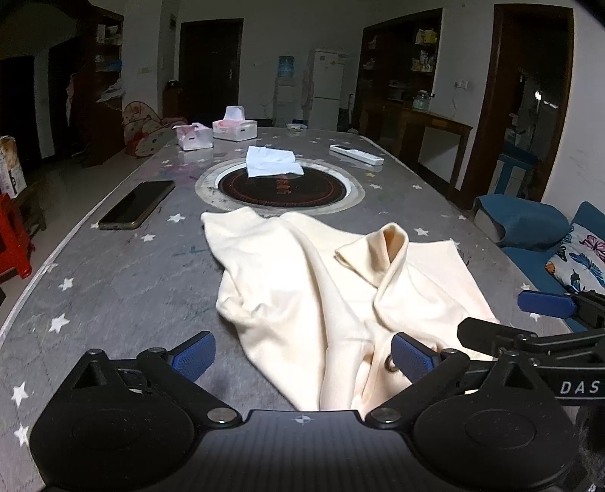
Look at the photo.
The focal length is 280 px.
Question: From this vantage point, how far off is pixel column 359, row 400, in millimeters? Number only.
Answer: 176

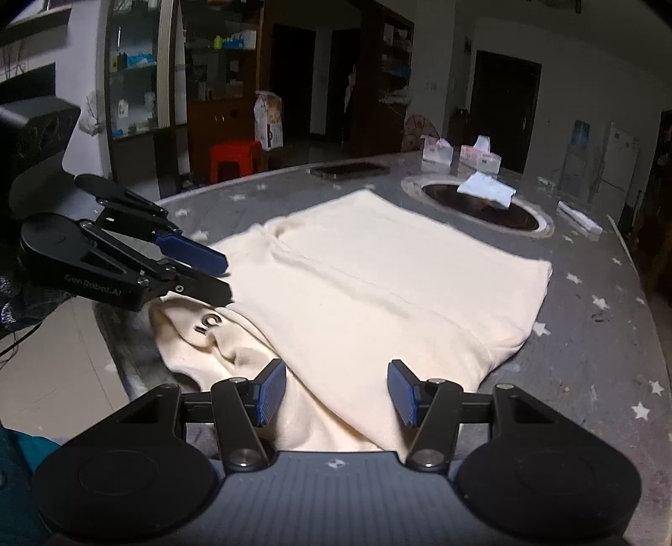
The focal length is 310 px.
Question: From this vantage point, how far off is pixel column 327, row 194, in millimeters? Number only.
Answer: 466

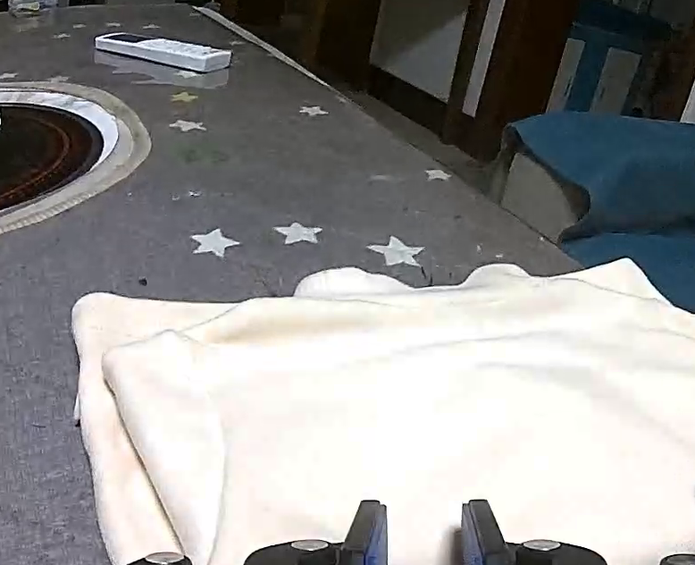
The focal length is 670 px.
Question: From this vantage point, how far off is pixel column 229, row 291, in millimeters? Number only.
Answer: 285

